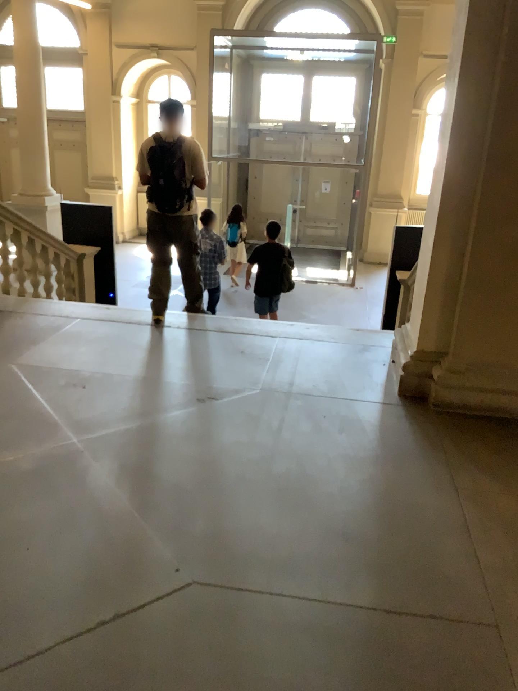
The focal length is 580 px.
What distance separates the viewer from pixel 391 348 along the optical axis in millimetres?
4219

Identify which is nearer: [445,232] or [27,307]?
[445,232]

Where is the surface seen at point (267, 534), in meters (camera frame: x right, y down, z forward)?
(0.04, 0.77, 2.28)

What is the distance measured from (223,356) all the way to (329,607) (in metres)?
2.30

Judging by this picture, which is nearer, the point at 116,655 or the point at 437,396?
the point at 116,655

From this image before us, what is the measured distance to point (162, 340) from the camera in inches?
169

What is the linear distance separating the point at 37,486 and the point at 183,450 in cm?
68

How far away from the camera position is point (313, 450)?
290cm

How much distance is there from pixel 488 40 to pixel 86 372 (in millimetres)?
2917

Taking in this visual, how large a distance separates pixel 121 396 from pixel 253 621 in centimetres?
177

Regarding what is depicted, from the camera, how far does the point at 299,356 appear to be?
162 inches

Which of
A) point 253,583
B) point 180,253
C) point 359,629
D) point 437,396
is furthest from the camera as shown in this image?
point 180,253

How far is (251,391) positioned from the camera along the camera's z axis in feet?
11.6

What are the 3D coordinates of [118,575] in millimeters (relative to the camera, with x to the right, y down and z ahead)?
(-486, 826, 2025)

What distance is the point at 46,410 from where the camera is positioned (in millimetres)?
3145

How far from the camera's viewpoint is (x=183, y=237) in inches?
185

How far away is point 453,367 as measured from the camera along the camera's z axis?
3.42 m

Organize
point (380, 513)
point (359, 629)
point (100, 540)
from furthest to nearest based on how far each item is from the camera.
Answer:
point (380, 513)
point (100, 540)
point (359, 629)

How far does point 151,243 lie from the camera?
474 cm

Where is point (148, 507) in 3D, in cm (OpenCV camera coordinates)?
(-45, 70, 240)

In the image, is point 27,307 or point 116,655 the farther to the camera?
point 27,307

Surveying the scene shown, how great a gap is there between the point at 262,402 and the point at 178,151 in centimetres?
218

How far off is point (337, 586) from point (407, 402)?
163 centimetres
